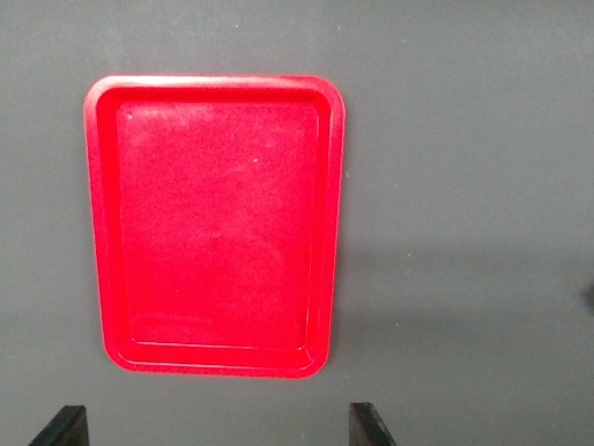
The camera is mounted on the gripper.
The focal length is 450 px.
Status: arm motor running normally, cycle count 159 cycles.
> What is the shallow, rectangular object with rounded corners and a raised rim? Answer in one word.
Tray
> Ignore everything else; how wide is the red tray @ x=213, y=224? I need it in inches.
About 10.6 in
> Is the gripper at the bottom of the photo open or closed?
The gripper is open.
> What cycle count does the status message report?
The status message reports 159 cycles.
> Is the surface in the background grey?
Yes, it's grey.
